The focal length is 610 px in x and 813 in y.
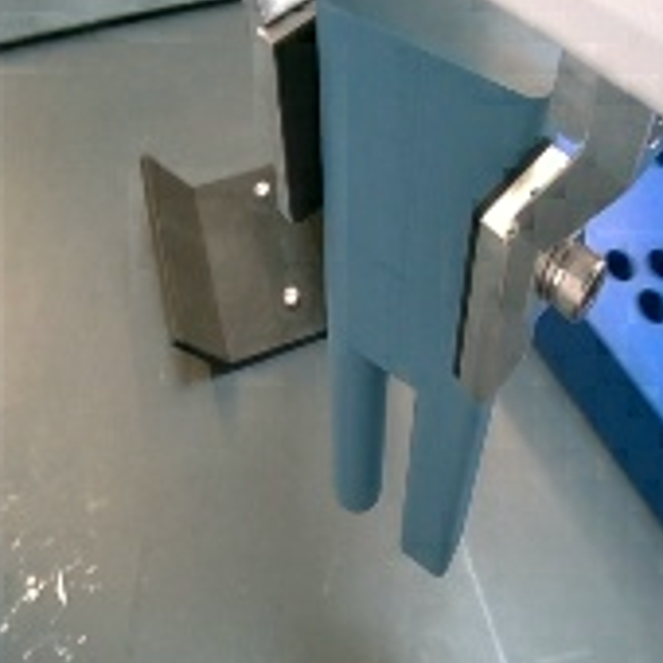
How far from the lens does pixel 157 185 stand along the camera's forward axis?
0.404 meters

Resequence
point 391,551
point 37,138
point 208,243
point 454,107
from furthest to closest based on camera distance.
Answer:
point 37,138
point 208,243
point 391,551
point 454,107

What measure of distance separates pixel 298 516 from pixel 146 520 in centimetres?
8.3

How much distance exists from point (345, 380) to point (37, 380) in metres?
0.264

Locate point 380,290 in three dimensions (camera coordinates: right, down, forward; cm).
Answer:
(1.3, -0.8, 15.7)

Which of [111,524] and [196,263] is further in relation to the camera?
[196,263]

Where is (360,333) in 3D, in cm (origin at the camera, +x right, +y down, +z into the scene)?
(0.8, 0.1, 17.1)

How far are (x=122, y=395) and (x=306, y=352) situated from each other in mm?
112

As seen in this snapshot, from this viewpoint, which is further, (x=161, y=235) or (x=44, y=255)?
(x=44, y=255)

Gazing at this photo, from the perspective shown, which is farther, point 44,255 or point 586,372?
point 44,255

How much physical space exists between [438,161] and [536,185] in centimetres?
2.6

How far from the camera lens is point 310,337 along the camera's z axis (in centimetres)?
38.2

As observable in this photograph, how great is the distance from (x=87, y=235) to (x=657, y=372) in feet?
1.198

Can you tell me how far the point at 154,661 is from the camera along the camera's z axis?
300mm

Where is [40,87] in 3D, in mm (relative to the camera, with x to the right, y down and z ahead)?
(-229, -144, 503)

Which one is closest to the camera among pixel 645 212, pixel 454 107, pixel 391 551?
pixel 454 107

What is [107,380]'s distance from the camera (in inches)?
14.84

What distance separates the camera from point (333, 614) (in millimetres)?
308

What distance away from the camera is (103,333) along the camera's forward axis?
393 millimetres

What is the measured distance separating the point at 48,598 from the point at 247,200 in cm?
22.6

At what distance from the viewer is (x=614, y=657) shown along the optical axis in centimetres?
29.3

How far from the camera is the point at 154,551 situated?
0.326m

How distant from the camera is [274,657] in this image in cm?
29.9
